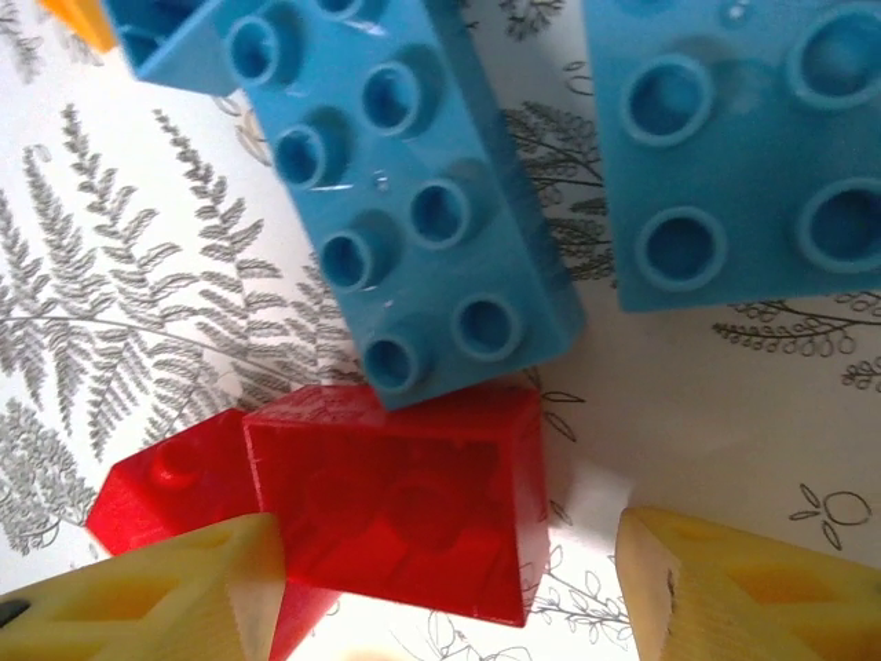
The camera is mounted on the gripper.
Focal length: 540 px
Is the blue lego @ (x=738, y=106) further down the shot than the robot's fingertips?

No.

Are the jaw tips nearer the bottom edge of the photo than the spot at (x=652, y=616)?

No.

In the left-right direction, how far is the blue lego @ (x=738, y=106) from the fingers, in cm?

Maybe 3.1 cm right.

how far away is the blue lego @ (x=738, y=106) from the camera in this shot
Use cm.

Approximately 5.8 cm.

